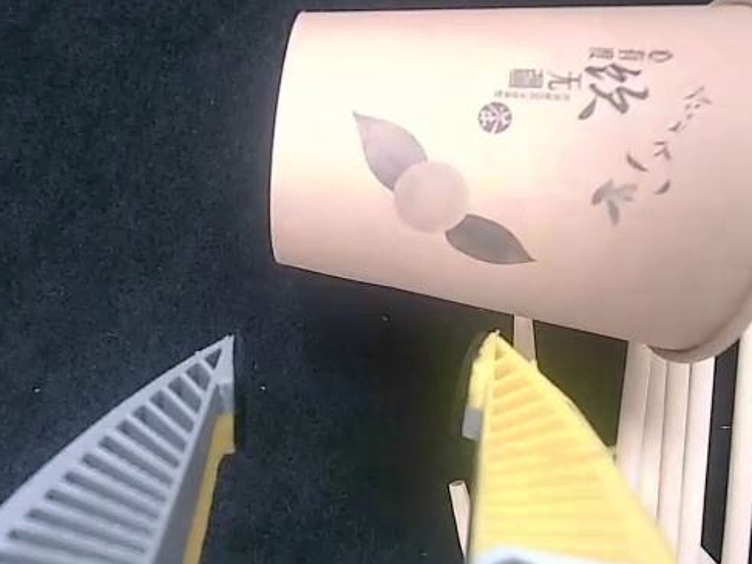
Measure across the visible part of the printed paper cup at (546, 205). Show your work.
Actual size ≈ 5.7 cm
Edges: (537, 9), (552, 322)
Size in the image = √((552 - 537)² + (322 - 9)²) = 313 px
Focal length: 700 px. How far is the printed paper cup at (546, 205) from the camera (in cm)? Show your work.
Depth = focal length · actual size / size in the image = 700 · 5.7 / 313 = 12.7 cm
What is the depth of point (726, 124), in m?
0.109
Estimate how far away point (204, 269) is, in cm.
17.8
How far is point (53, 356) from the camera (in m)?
0.176
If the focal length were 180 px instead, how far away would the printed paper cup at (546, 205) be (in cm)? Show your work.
Depth = focal length · actual size / size in the image = 180 · 5.7 / 313 = 3.3 cm
